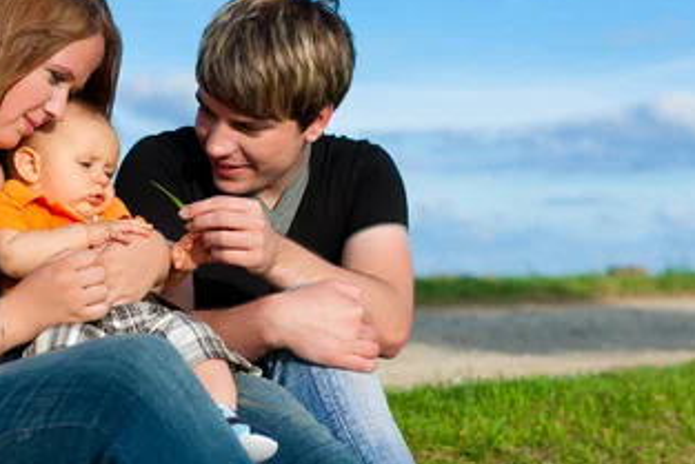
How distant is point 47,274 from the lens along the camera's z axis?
306 cm

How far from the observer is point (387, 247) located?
174 inches

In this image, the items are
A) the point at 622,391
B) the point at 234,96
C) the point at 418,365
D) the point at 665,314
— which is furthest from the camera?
the point at 665,314

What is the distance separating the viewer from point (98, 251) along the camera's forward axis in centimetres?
340

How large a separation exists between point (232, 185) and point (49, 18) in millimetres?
1124

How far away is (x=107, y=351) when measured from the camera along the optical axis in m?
2.83

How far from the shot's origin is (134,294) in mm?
3598

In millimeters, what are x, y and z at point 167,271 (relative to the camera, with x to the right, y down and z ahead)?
(-519, 115, 3866)

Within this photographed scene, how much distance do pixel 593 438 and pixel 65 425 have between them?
14.8 ft

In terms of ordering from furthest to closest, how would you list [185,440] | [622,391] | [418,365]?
[418,365], [622,391], [185,440]

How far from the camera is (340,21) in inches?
170

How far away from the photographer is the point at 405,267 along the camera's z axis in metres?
4.45

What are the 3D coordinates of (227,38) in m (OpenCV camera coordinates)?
(-0.36, -0.59, 4.09)

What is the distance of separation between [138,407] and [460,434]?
3858 millimetres

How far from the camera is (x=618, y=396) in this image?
775 centimetres

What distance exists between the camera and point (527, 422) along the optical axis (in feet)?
22.6

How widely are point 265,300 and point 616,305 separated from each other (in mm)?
13030

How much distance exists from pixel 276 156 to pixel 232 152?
14 cm

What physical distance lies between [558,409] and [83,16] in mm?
4451

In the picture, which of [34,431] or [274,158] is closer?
[34,431]

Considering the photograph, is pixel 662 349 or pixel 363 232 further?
pixel 662 349

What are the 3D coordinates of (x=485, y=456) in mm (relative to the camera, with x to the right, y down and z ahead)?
(632, 1033, 6269)
